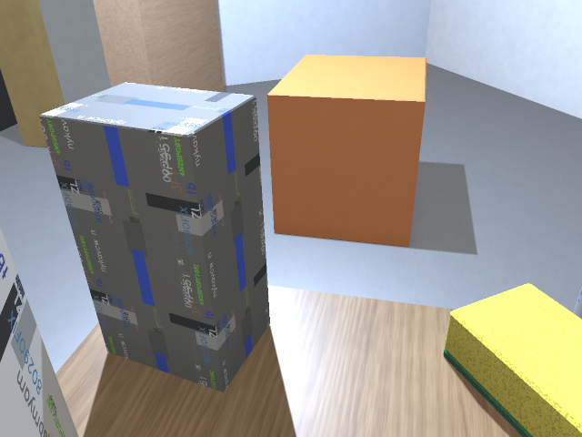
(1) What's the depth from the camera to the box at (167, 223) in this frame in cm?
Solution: 25.3 cm
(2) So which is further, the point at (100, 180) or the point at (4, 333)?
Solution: the point at (100, 180)
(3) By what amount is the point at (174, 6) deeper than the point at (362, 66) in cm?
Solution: 47.5 cm
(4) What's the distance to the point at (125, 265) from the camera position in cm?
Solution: 28.4 cm
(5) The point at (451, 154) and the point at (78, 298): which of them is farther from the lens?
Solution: the point at (451, 154)
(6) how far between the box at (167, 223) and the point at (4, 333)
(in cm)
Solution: 9.3 cm
